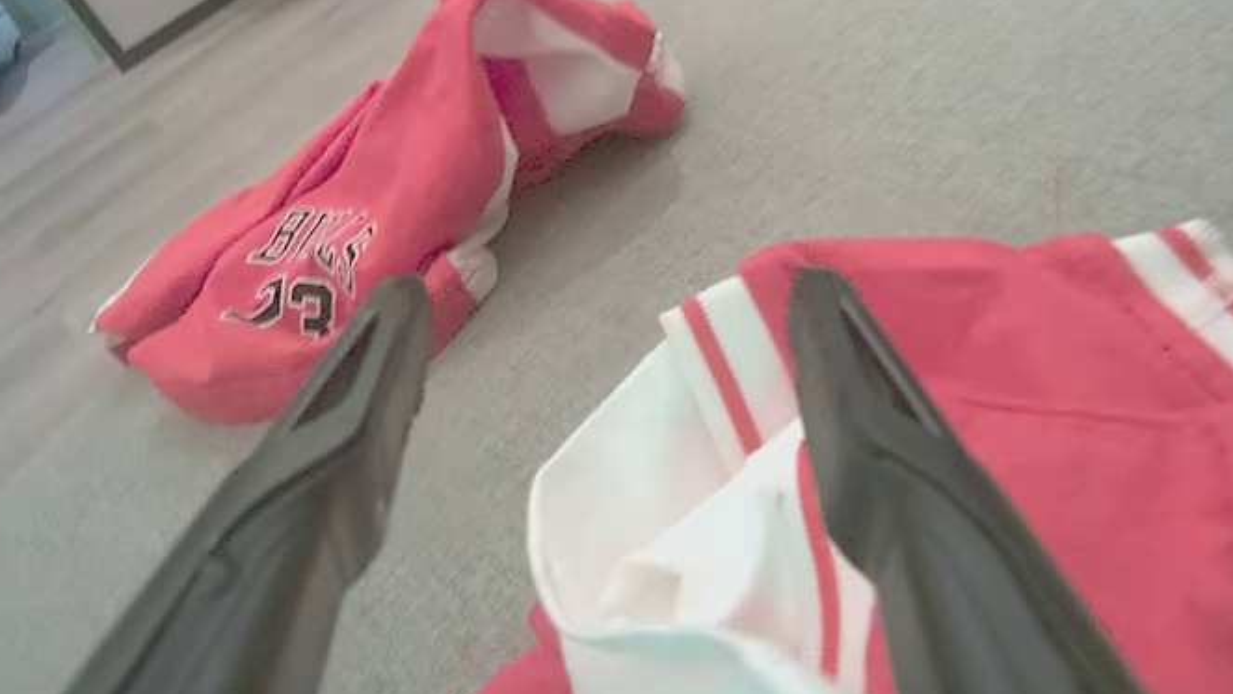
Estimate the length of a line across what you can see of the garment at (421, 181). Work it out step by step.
True span ≈ 18.8 cm
Opposite edges: (194, 414), (599, 1)
Span in the image = √((599 - 194)² + (414 - 1)²) = 578 px
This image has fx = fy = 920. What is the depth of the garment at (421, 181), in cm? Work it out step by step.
Depth = focal length · true span / span in the image = 920 · 18.8 / 578 = 29.9 cm
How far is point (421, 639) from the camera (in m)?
0.209
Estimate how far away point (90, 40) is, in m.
2.063
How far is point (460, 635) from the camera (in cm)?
20.4
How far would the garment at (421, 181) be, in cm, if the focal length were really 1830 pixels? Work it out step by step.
Depth = focal length · true span / span in the image = 1830 · 18.8 / 578 = 59.5 cm
